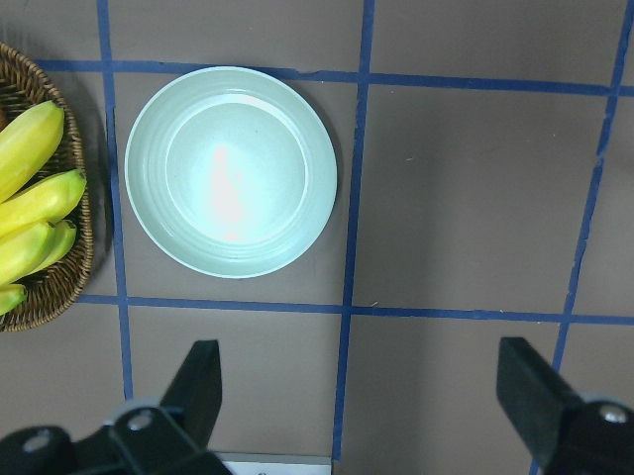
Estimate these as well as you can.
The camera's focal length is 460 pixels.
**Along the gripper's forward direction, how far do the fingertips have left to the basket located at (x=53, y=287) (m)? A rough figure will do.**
0.29

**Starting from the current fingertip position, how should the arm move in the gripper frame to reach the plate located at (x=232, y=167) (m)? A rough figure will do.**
0.11 to the left, 0.04 up, 0.30 forward

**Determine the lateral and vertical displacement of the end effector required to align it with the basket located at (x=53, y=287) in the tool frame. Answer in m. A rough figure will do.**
0.29 to the left, 0.07 down

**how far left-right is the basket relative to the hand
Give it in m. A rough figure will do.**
0.29 to the left

